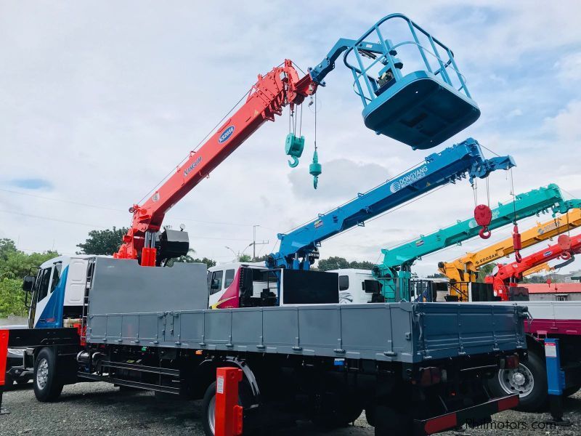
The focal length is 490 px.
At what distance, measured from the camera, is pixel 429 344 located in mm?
4500

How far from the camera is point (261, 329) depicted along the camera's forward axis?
18.7ft

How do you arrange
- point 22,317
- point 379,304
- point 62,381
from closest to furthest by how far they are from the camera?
1. point 379,304
2. point 62,381
3. point 22,317

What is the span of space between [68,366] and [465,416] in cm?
761

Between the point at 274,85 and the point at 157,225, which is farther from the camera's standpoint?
the point at 157,225

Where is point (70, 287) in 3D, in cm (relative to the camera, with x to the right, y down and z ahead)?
(-452, 143, 1011)

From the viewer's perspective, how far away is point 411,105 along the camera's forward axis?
704 cm

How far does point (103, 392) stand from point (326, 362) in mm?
7373

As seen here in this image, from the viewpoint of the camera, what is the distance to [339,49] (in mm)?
9062

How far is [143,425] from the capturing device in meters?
7.58

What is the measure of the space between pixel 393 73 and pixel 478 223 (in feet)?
17.7

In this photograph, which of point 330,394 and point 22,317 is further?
point 22,317

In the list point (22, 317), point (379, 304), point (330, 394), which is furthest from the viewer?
point (22, 317)

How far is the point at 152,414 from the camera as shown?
8.35 meters

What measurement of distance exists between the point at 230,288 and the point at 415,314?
10734 millimetres

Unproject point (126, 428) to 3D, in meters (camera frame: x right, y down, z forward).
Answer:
(-2.48, 3.16, 7.39)

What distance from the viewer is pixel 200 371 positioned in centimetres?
674

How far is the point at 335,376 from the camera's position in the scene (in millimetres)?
5402

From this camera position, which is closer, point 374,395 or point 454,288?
point 374,395

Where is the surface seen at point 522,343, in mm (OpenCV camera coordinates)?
(2944, 1589, 6234)

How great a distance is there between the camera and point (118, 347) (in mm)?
8719

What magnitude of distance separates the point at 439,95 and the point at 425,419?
14.2ft

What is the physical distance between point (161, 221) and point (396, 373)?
8.71m
